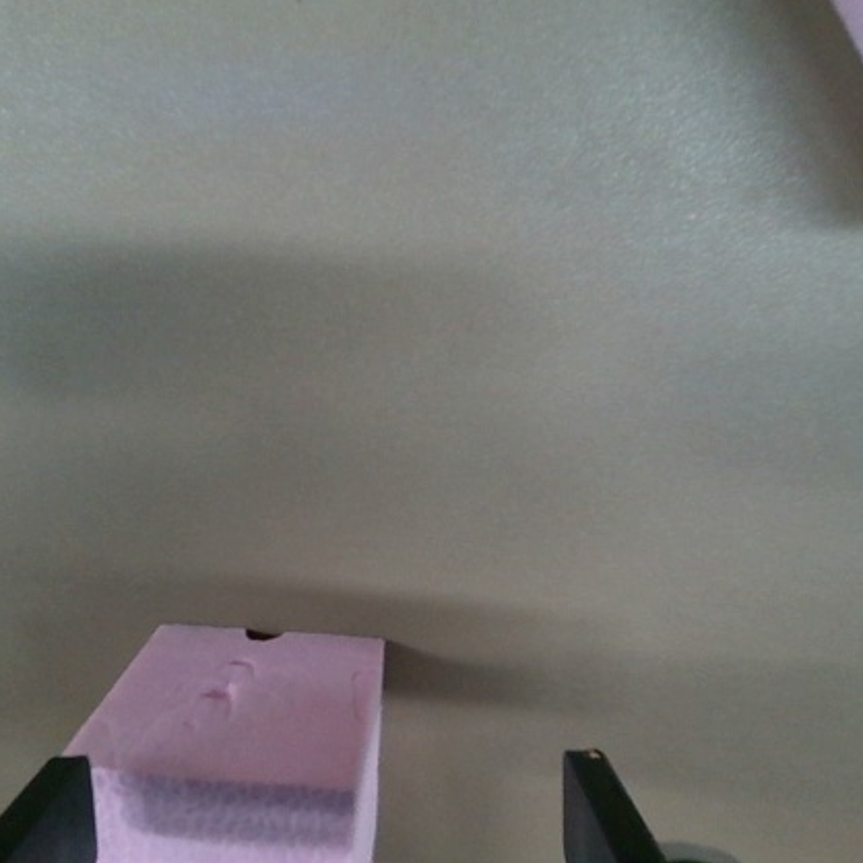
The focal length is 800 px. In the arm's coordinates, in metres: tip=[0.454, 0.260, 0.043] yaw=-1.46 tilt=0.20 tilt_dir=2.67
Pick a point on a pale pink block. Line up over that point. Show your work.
Pale pink block: pixel (228, 746)
Where the gripper would land: (329, 762)
Gap right in the picture ≈ -0.021 m
Gap up in the picture ≈ 0.002 m
Picture right, in the arm's axes = (cos(yaw), sin(yaw)) = (cos(-1.46), sin(-1.46)) = (0.111, -0.994)
Picture up, in the arm's axes = (-sin(yaw), cos(yaw)) = (0.994, 0.111)
Move = gap right × picture right + gap up × picture up = -0.021 × (0.111, -0.994) + 0.002 × (0.994, 0.111) = (0.000, 0.021) m
Goal = tip + move = (0.454, 0.260) + (0.000, 0.021) = (0.454, 0.281) m
Length of the move = √(0.000² + 0.021²) = 0.021 m
Lined up before the move (within 0.02 m)? 0.021 ≥ 0.02, so no
